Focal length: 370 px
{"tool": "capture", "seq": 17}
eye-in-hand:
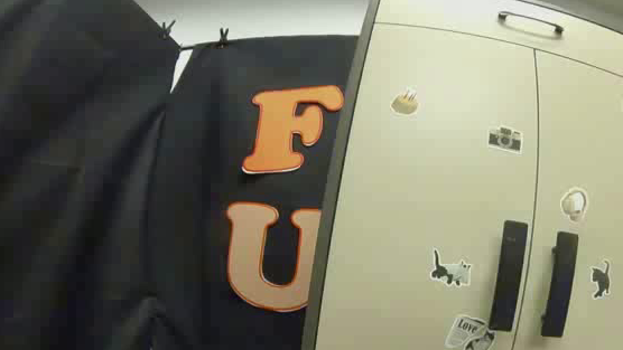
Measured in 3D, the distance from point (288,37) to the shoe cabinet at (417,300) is 44 inches.
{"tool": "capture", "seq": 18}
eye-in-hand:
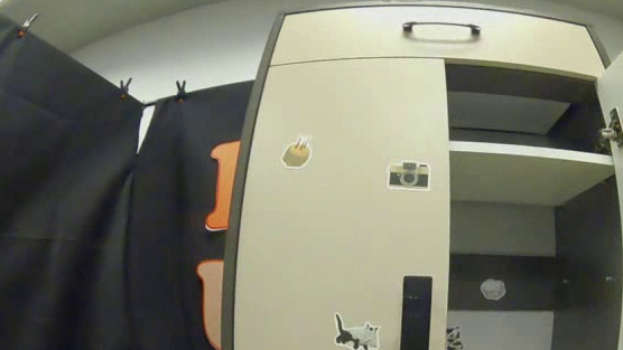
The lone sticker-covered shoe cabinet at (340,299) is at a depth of 15 inches.
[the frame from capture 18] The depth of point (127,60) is 59 inches.
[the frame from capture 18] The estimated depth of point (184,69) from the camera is 53 inches.
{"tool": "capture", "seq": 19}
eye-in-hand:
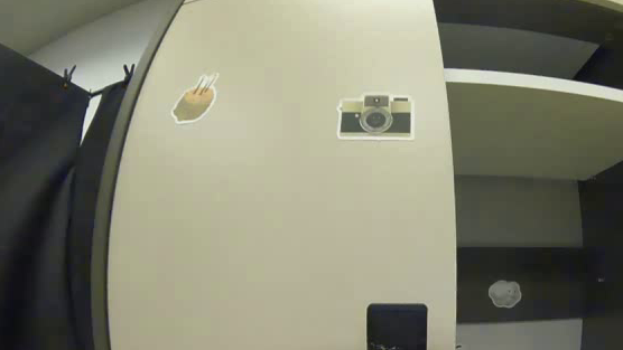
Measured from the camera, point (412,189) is 8 inches away.
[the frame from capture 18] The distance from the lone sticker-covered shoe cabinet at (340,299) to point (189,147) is 38 inches.
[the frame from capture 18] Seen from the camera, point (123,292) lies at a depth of 39 inches.
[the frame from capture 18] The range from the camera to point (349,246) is 15 inches.
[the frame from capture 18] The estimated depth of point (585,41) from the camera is 17 inches.
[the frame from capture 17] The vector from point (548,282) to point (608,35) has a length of 22 inches.
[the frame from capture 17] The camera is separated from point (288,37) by 47 inches.
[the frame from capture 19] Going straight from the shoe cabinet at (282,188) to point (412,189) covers 3 inches.
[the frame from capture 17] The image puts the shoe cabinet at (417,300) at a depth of 15 inches.
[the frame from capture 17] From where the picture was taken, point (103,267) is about 33 inches away.
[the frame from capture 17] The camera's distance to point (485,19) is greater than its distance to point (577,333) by 7 inches.
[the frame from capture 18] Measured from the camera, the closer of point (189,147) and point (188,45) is point (189,147).
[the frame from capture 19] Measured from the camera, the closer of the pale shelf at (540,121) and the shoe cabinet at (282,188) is the shoe cabinet.
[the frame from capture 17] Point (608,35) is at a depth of 18 inches.
